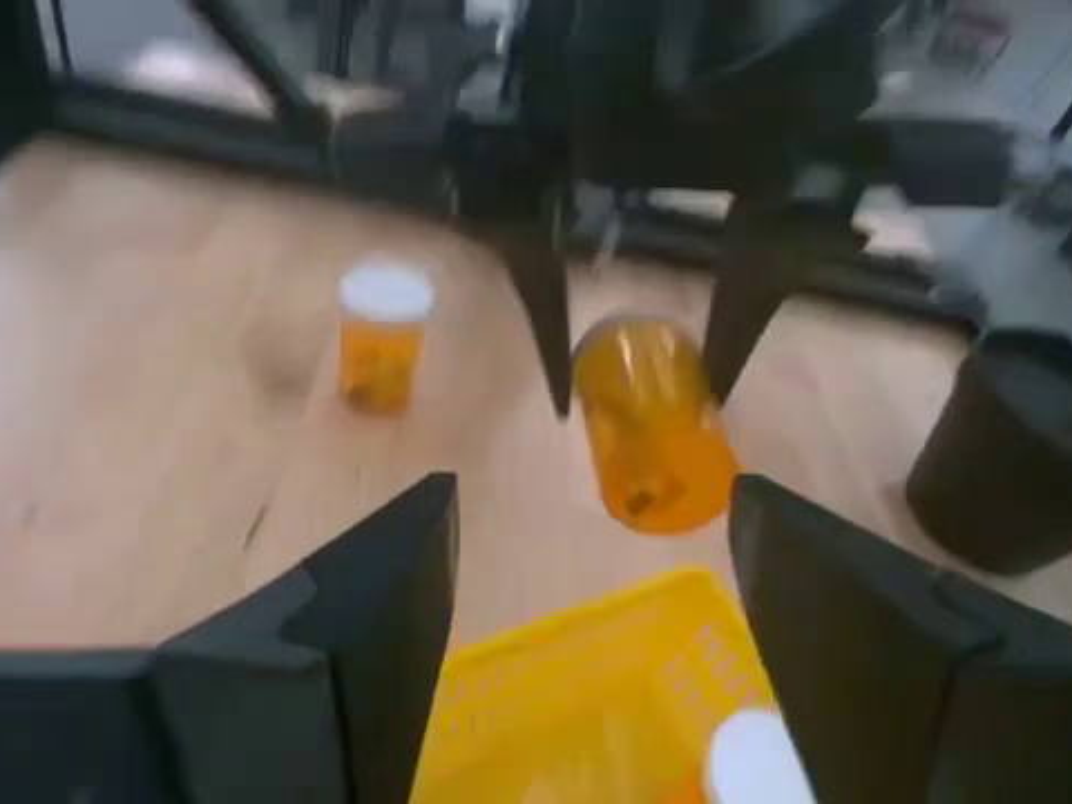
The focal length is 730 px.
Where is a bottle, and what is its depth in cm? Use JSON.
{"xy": [662, 456], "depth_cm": 20.5}
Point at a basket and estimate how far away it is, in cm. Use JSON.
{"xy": [584, 704], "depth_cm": 29.0}
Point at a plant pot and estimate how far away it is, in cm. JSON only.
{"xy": [1019, 494], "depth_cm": 35.5}
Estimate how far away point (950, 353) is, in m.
0.57
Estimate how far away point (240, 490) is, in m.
0.33
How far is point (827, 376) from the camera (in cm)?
50.8
